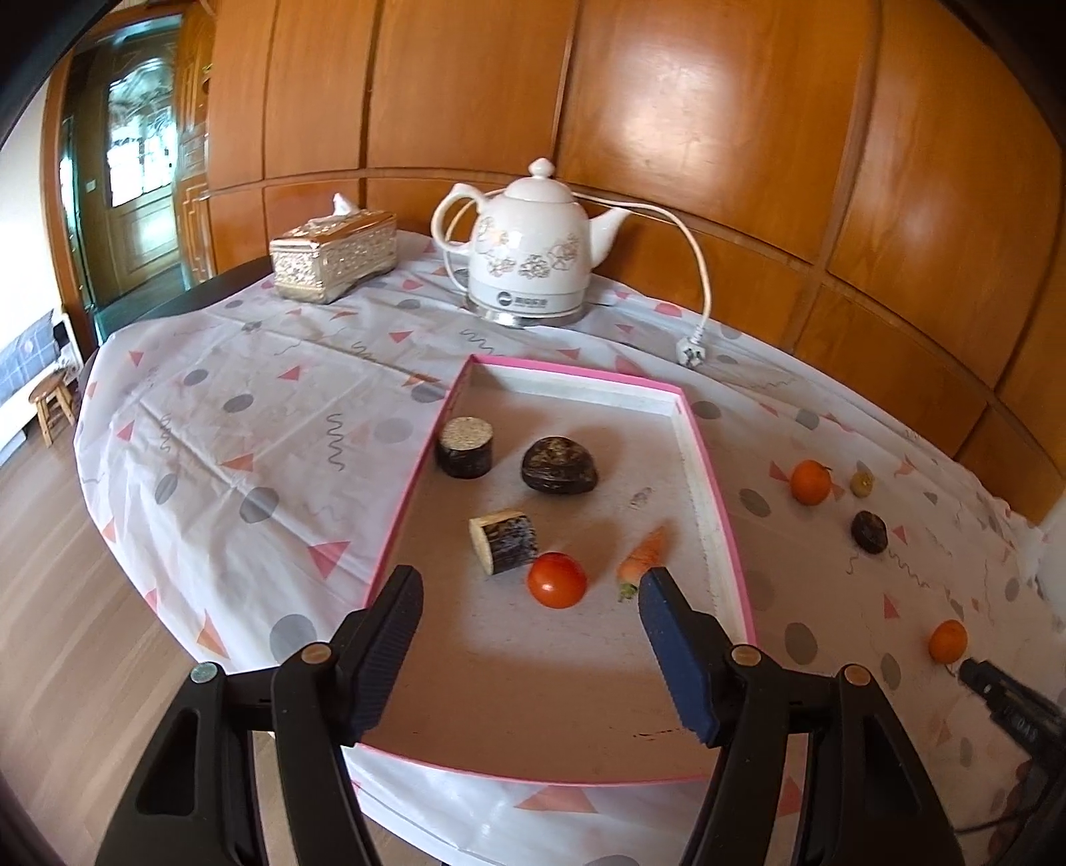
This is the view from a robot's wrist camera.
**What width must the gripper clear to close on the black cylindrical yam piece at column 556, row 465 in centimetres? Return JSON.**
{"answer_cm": 4.7}

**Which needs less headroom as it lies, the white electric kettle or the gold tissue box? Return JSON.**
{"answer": "gold tissue box"}

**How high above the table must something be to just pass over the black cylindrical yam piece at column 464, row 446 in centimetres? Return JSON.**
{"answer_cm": 3.0}

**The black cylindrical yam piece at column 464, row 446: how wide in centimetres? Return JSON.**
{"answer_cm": 3.6}

